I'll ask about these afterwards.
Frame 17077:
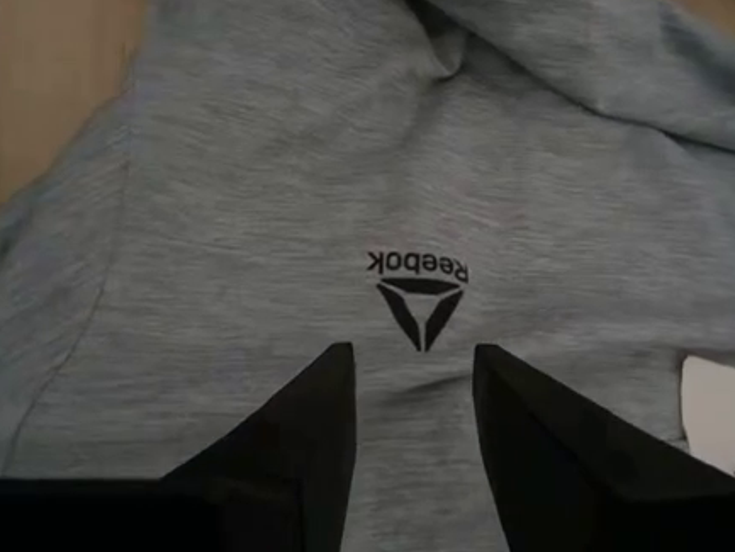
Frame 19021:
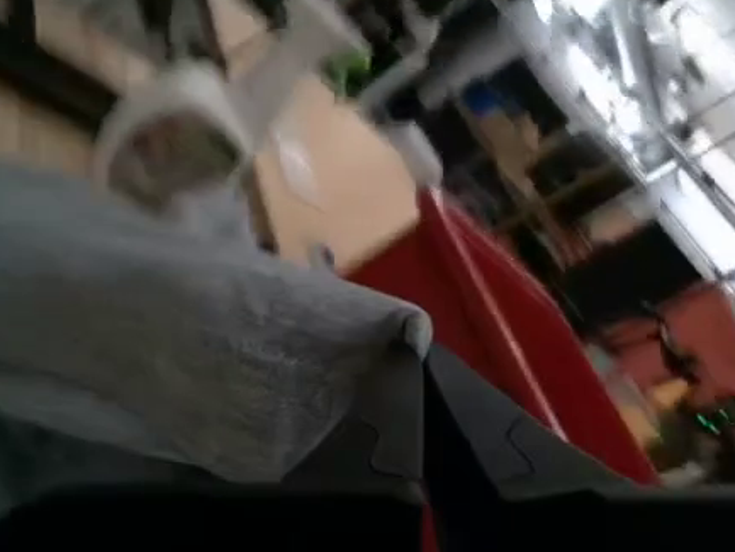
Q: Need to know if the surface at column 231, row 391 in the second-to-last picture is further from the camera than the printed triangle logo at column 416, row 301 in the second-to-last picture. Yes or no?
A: No.
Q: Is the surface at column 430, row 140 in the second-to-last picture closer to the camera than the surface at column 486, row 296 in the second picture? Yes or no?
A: Yes.
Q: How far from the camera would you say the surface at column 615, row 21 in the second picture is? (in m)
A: 4.512
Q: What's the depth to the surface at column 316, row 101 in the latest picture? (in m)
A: 1.087
